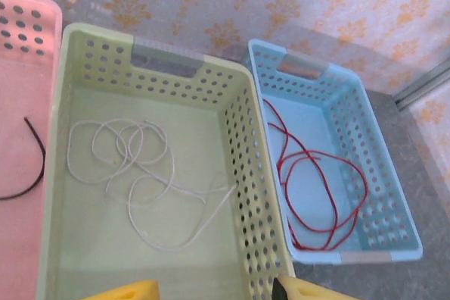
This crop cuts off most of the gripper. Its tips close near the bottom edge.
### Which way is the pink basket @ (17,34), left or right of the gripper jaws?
Left!

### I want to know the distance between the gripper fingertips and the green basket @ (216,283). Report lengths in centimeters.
My estimate: 24.4cm.

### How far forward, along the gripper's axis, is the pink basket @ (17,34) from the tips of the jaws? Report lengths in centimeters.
Still 26.9cm.

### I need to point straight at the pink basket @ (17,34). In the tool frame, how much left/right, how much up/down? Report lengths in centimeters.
In gripper coordinates, pointing the fingers straight at the pink basket @ (17,34) calls for a shift of 20.6cm to the left and 7.7cm up.

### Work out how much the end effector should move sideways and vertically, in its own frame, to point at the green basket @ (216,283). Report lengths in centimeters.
Move the gripper 0.1cm to the right and 16.9cm down.

